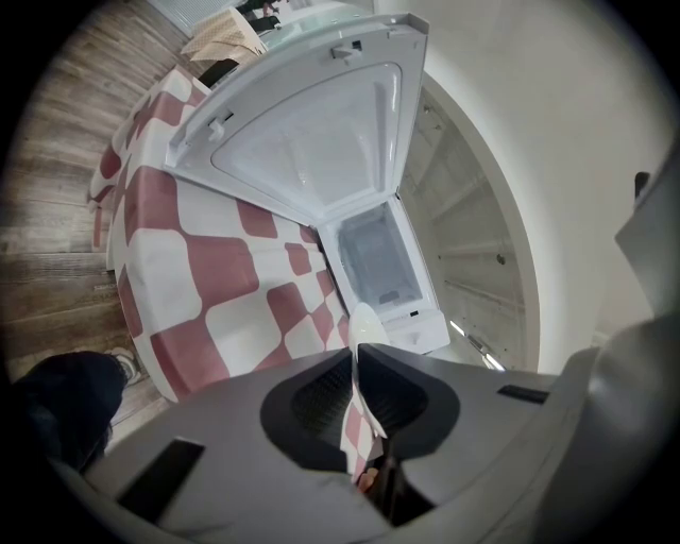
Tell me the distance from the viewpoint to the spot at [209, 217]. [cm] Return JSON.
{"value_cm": 14.0}
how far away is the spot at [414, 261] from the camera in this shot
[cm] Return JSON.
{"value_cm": 39.1}
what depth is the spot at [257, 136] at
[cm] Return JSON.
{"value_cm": 11.1}
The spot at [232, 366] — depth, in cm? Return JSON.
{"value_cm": 11.5}
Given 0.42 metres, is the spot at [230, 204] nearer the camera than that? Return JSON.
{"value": true}
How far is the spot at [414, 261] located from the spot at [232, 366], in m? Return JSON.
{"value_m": 0.408}
